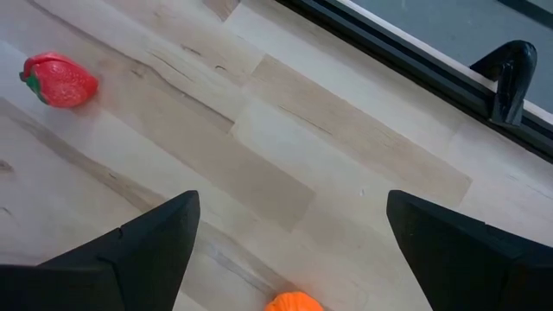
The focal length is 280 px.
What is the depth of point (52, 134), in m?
0.258
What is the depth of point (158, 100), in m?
0.264
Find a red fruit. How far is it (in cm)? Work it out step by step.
Location: (60, 81)
Endpoints: (44, 102), (70, 60)
Size in the image = sqrt((70 - 44)^2 + (102 - 60)^2) = 49 px
Physical size ≈ 4.1 cm
Depth = focal length * physical size / size in the image = 280 * 4.1 / 49 = 23.4 cm
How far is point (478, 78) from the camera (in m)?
0.260
